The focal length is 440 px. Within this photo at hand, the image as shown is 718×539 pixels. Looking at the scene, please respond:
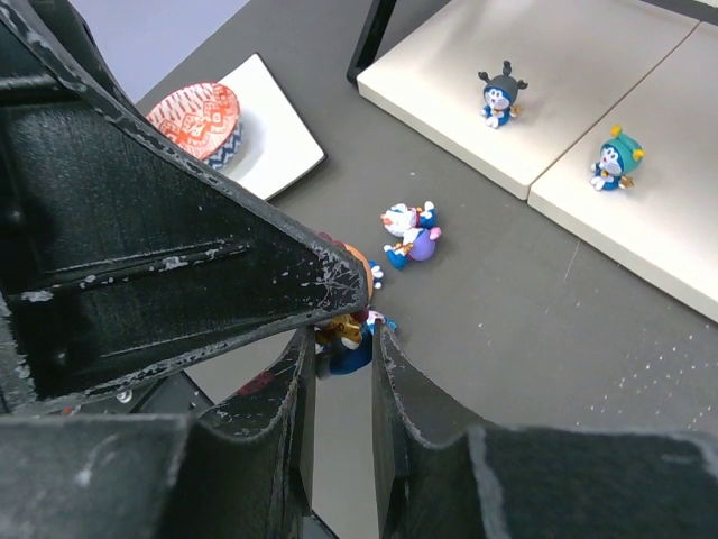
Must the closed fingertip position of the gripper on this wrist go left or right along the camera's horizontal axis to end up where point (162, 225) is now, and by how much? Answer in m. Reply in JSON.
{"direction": "left", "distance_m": 0.040}

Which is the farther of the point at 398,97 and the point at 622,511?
the point at 398,97

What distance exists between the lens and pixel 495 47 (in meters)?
0.454

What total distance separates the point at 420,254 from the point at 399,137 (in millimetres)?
153

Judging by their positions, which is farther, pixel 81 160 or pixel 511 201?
pixel 511 201

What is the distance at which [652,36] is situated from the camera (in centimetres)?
41.4

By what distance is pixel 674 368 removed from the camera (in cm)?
31.2

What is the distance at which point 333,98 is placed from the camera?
513 mm

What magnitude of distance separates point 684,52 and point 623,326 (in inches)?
10.59

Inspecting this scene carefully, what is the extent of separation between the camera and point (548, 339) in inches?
13.44

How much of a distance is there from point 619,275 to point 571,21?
0.908 feet

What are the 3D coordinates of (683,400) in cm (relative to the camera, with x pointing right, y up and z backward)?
(22.6, -8.8, -30.3)

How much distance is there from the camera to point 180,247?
0.099 m

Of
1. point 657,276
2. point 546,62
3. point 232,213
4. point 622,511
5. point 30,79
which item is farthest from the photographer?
point 546,62

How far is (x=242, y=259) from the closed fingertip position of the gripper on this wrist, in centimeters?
5.5

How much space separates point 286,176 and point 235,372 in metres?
0.201

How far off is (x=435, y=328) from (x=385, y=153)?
0.649ft

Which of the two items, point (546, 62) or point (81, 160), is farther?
point (546, 62)

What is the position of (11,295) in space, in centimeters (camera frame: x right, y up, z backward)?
(-6.7, -0.4, -8.4)

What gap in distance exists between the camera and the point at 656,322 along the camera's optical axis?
0.328m

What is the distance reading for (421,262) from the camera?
1.297ft

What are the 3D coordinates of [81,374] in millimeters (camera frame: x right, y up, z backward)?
(-61, -22, -95)

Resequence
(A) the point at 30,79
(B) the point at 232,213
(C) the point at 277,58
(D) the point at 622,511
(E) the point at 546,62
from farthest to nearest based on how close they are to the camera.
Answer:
(C) the point at 277,58, (E) the point at 546,62, (B) the point at 232,213, (A) the point at 30,79, (D) the point at 622,511

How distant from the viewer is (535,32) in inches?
17.74

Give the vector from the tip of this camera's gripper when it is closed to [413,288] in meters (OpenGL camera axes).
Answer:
(0.051, 0.007, -0.237)

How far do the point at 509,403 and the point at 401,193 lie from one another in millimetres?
217

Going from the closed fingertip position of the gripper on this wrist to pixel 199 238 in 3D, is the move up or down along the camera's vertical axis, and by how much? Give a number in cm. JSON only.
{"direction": "up", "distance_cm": 2.8}
